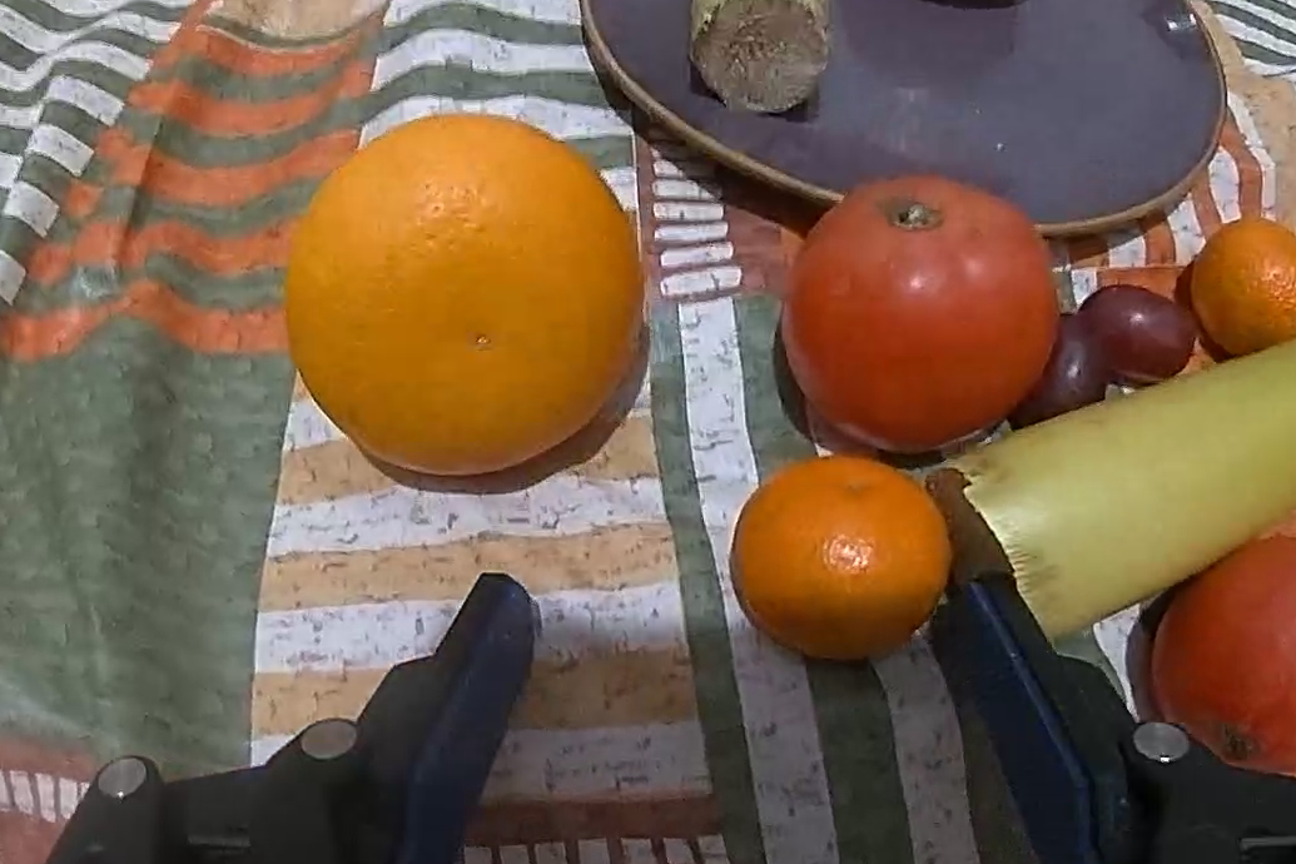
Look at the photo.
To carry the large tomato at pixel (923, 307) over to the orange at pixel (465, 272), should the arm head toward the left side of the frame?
yes
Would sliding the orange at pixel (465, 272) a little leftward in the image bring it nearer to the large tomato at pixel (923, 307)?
no
